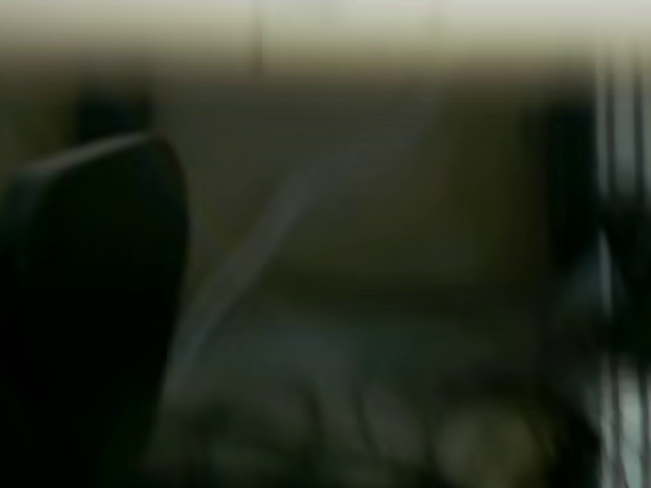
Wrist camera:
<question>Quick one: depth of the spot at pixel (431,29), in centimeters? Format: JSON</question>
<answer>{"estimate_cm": 15.1}</answer>
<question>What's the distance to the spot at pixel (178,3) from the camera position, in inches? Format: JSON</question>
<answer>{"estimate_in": 6.4}</answer>
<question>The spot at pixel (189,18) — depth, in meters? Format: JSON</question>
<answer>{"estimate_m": 0.163}</answer>
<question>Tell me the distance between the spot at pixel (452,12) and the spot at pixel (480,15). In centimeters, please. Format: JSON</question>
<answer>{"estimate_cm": 0.5}</answer>
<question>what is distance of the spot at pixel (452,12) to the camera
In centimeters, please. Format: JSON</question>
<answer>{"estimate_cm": 15.1}</answer>
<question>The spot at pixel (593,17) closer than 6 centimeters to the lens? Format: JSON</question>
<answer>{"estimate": false}</answer>
